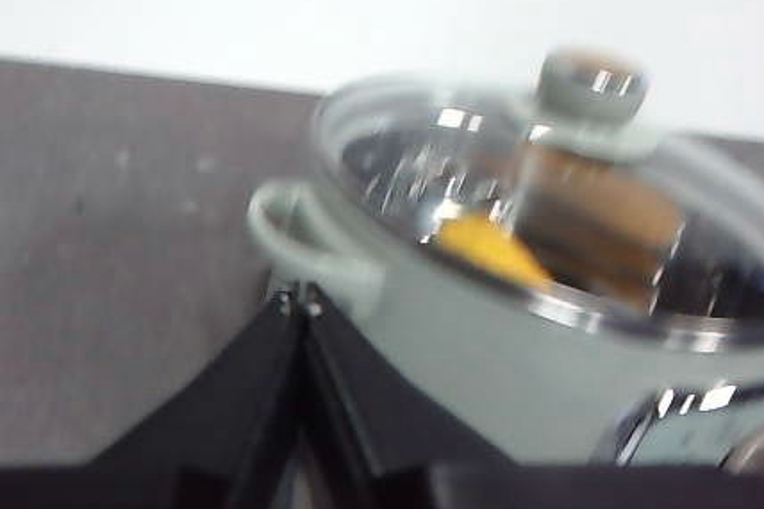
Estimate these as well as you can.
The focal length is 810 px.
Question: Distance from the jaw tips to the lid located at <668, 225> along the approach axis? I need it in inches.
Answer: Still 11.2 in.

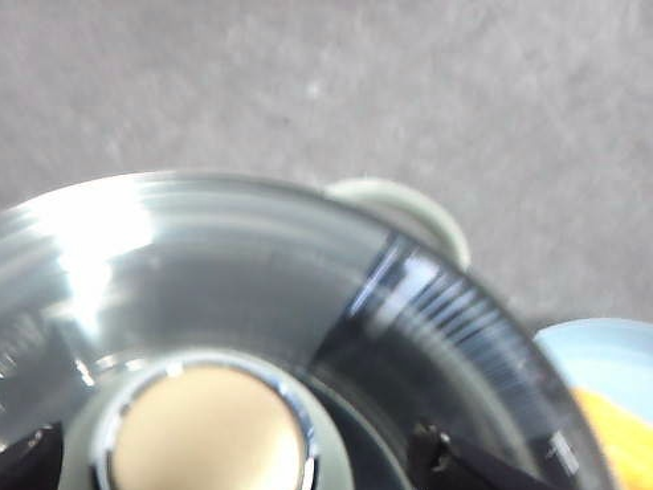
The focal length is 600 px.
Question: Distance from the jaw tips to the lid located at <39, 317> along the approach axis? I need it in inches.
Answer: Still 3.5 in.

